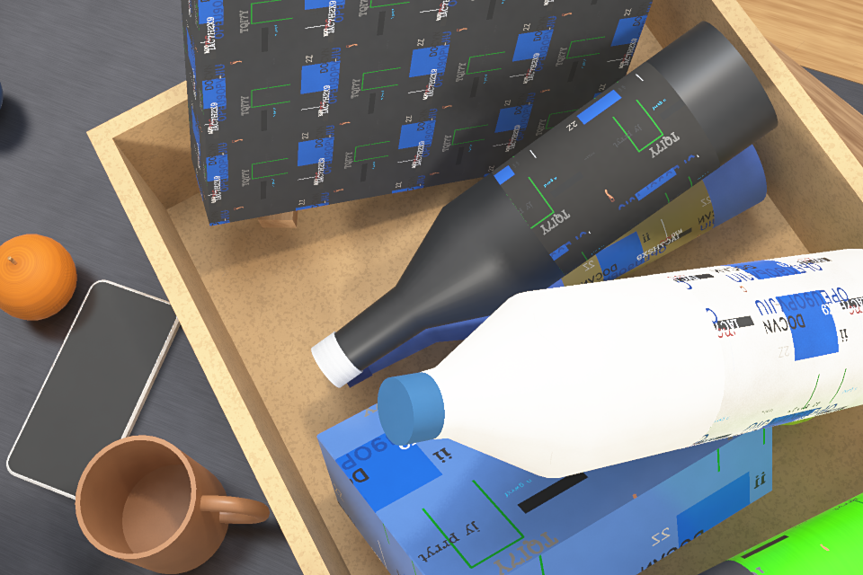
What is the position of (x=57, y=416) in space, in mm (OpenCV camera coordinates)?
(-257, 89, 844)

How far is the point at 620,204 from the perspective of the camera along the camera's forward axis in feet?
2.29

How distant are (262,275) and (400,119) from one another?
0.17 m

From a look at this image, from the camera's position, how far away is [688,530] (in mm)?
686

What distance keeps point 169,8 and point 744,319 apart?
0.56 metres

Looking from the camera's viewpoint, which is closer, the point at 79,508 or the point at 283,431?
the point at 79,508

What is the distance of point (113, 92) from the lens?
93.5 cm

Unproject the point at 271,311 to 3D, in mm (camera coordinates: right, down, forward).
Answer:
(-112, 17, 859)

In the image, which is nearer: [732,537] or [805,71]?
[732,537]

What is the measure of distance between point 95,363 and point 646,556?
40.6 centimetres

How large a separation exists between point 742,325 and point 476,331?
13.2cm

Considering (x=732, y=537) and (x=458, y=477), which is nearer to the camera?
(x=458, y=477)

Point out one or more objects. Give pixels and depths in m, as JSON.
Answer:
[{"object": "phone", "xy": [93, 385], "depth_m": 0.848}, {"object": "mug", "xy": [154, 505], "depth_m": 0.821}]

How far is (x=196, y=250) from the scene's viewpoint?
88.0cm

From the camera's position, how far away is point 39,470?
832mm

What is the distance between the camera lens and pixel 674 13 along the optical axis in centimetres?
84.4

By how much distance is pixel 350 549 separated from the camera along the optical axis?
798mm

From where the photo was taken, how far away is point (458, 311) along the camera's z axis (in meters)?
0.72
